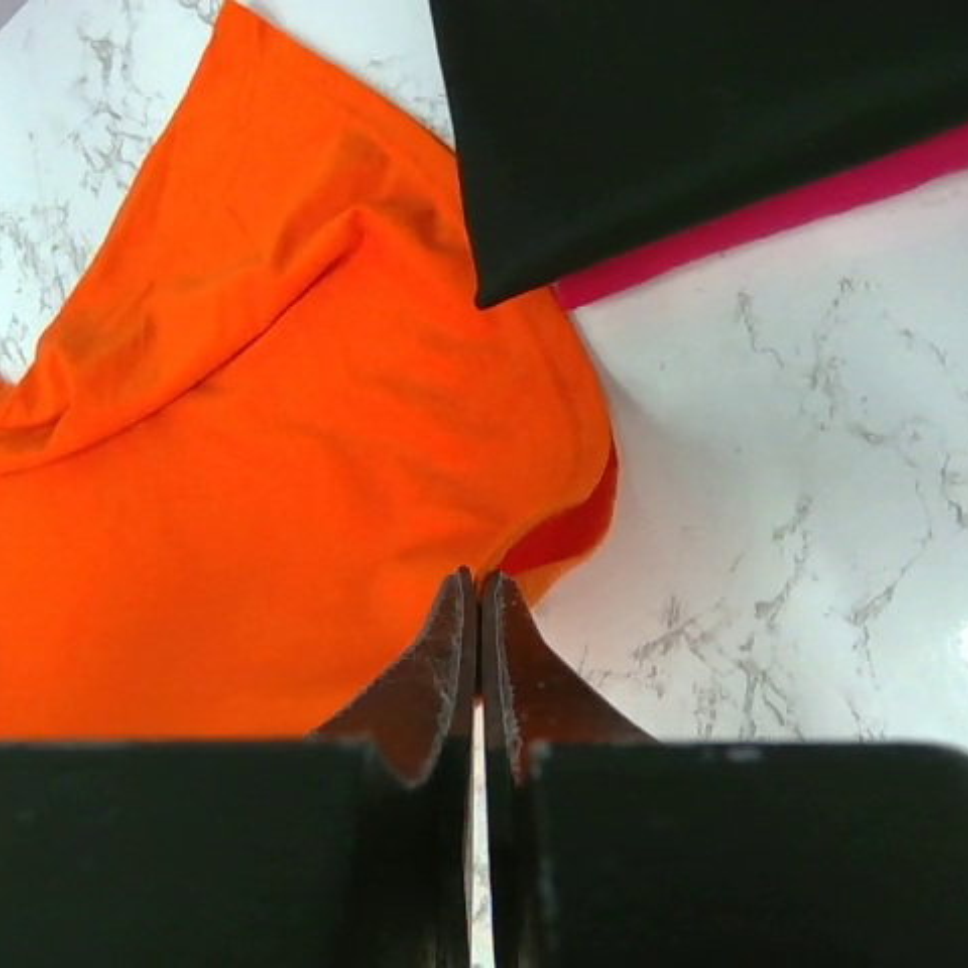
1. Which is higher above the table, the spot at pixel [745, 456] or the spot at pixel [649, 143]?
spot at pixel [649, 143]
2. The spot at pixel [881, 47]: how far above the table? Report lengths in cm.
5.2
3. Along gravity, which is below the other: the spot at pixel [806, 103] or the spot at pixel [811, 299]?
spot at pixel [811, 299]
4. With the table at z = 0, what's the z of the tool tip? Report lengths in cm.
12.7
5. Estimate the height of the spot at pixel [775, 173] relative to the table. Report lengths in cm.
4.7
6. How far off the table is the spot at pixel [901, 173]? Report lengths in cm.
1.7
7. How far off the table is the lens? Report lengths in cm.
26.0
